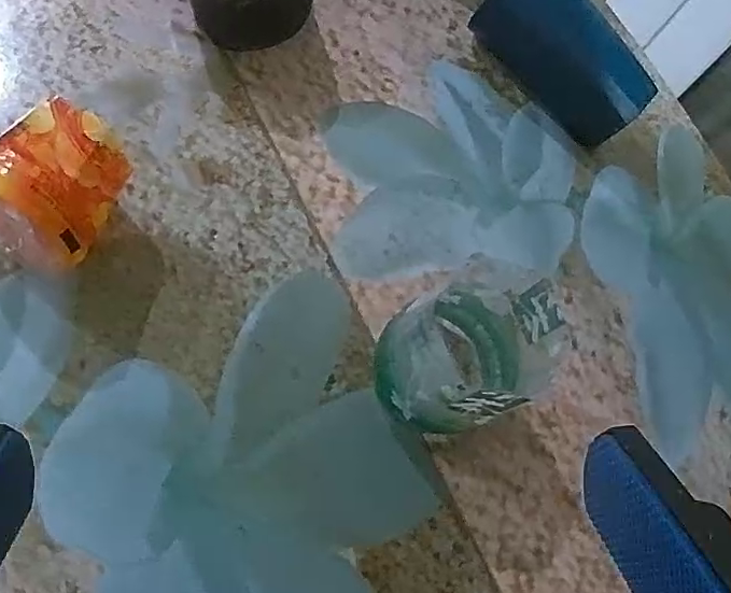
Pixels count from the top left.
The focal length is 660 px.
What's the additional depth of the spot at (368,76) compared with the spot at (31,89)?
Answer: Close to 6.8 cm.
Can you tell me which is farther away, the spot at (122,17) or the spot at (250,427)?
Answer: The spot at (122,17) is the farther one.
